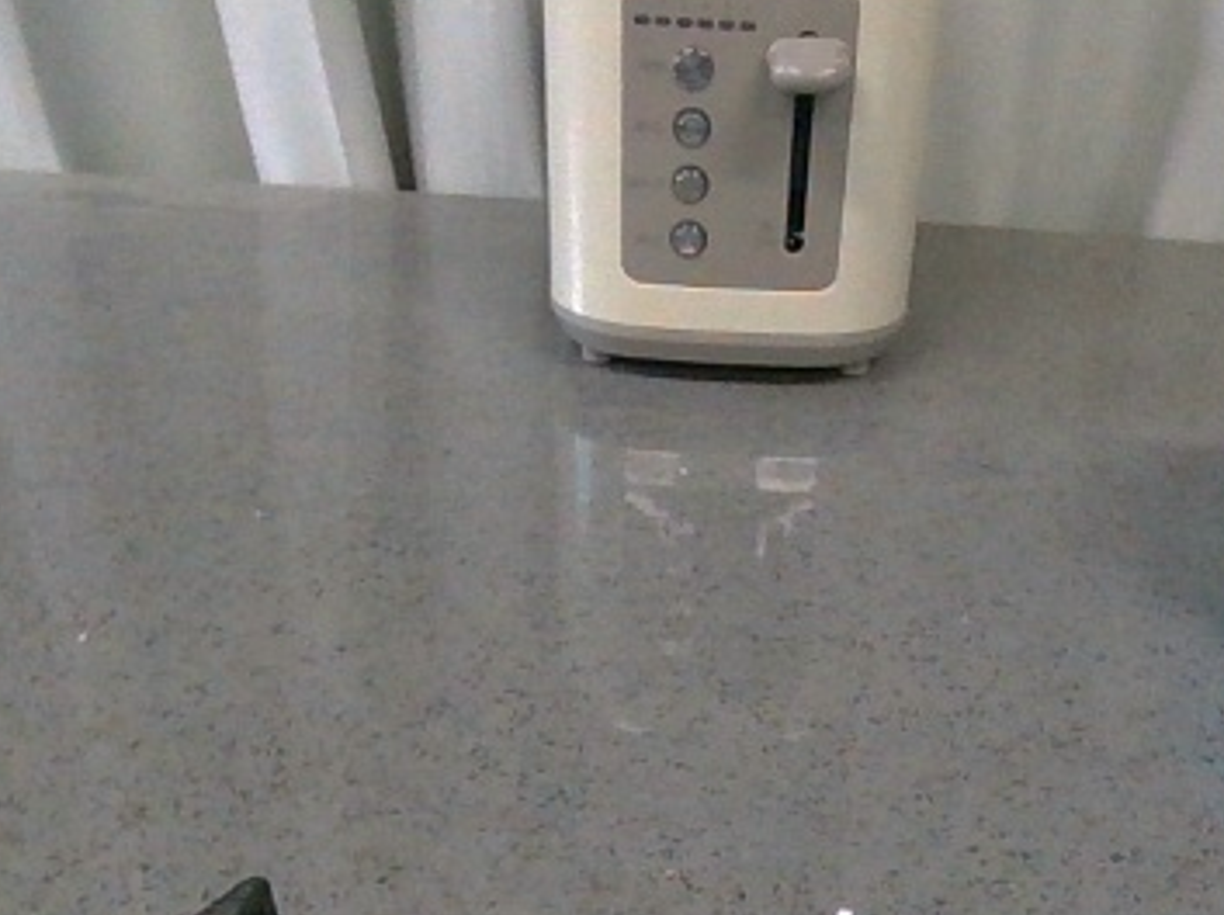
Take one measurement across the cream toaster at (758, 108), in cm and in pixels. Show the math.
Actual size ~ 14.0 cm
Edges: (548, 100), (923, 115)
Apparent size = sqrt((923 - 548)**2 + (115 - 100)**2) = 375 px
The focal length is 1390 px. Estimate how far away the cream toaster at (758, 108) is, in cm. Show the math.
Distance from the camera = focal length * actual size / apparent size = 1390 * 14.0 / 375 = 51.9 cm
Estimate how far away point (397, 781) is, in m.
0.347
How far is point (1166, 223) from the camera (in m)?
0.772
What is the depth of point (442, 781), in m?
0.348
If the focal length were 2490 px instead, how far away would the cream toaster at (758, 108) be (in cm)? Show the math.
Distance from the camera = focal length * actual size / apparent size = 2490 * 14.0 / 375 = 93.0 cm
